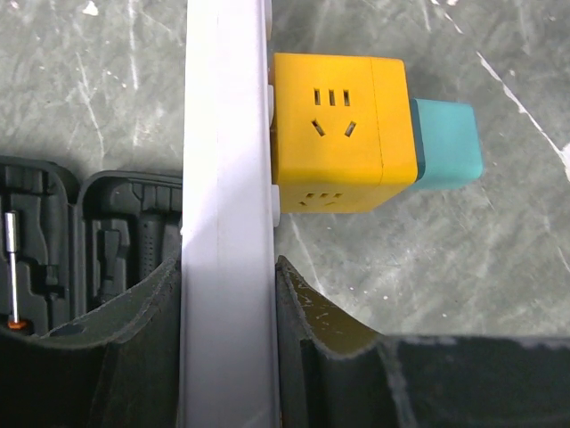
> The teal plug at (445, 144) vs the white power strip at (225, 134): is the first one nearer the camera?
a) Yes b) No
b
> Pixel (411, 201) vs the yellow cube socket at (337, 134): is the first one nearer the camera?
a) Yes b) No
b
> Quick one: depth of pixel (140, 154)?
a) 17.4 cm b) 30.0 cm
b
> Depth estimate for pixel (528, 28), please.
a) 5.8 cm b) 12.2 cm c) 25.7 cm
c
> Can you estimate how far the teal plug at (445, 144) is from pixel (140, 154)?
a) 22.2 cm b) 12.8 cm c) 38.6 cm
a
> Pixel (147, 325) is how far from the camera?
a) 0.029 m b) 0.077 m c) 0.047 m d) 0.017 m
b
